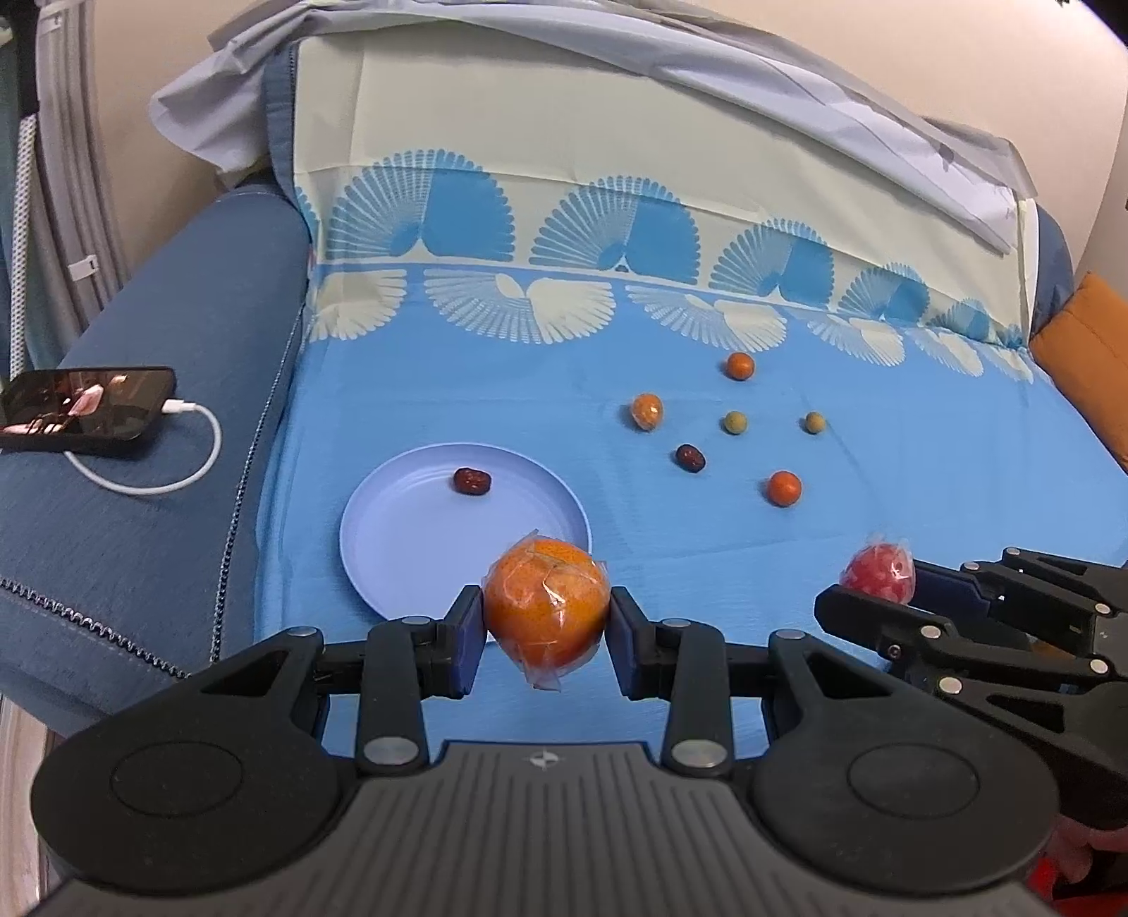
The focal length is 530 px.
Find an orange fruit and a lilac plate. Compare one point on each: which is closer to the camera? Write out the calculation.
Orange fruit: pixel (546, 597), depth ≈ 13.0 cm
Lilac plate: pixel (417, 539), depth ≈ 42.3 cm
Depths: 13.0 < 42.3
Closer to the camera: orange fruit
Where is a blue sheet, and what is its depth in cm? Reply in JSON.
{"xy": [965, 466], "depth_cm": 61.2}
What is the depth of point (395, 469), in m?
0.452
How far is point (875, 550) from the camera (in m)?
0.170
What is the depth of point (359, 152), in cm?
58.2
